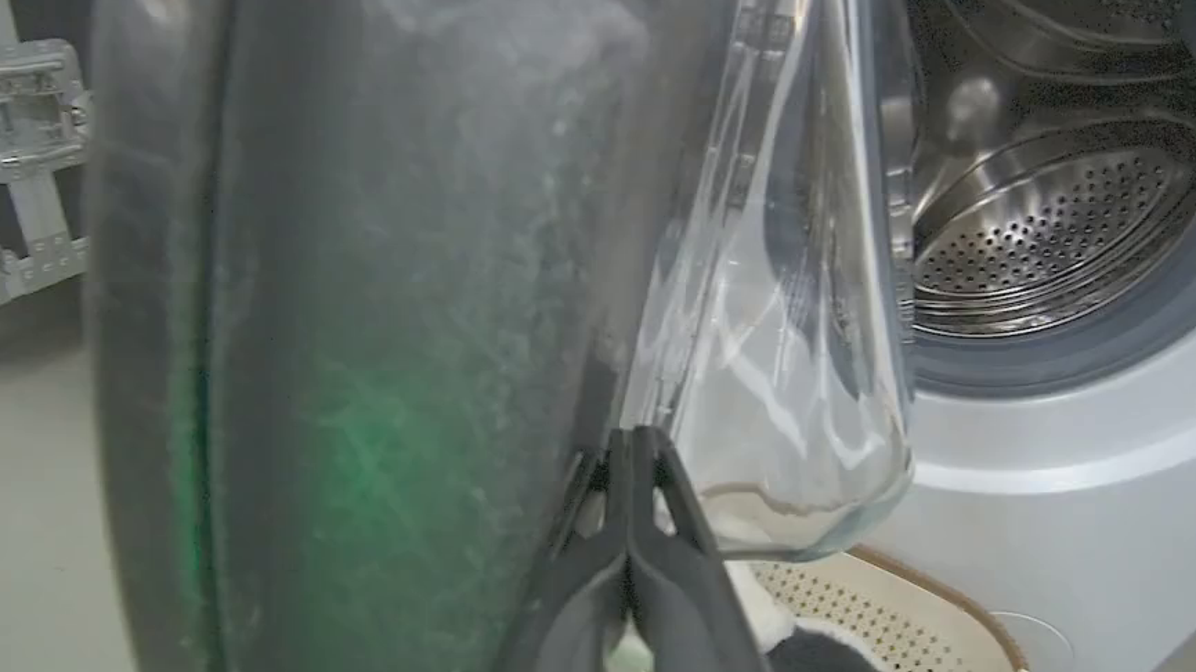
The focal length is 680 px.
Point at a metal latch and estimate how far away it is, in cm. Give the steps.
Location: (22, 96)
Endpoints: (10, 45), (43, 172)
Apparent size = √((43 − 10)² + (172 − 45)²) = 131 px
Real size ≈ 12.5 cm
Depth = focal length × real size ÷ apparent size = 680 × 12.5 ÷ 131 = 64.9 cm
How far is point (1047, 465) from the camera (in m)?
0.530
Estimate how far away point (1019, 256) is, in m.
0.494
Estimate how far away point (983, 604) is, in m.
0.602
